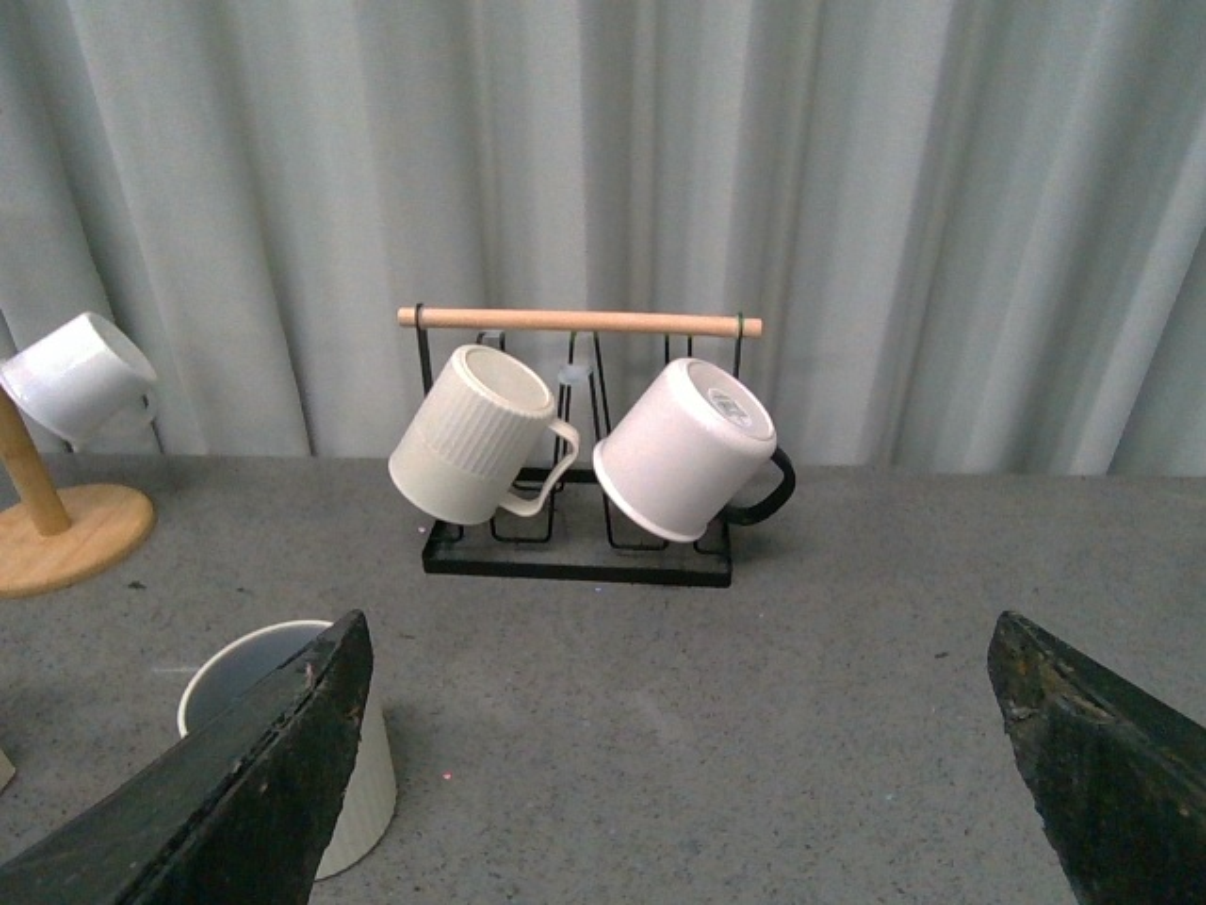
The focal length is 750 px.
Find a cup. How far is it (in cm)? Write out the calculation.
Position in the image: (698, 434)
Opposite edges: (636, 524), (758, 402)
Span in the image = √((758 - 636)² + (524 - 402)²) = 173 px
Real span ≈ 11.1 cm
Depth = focal length × real span / span in the image = 750 × 11.1 / 173 = 48.1 cm
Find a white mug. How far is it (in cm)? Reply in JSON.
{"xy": [487, 410], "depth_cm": 46.0}
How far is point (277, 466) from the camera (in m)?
0.68
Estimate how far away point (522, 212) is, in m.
0.60
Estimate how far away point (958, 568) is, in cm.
55.9
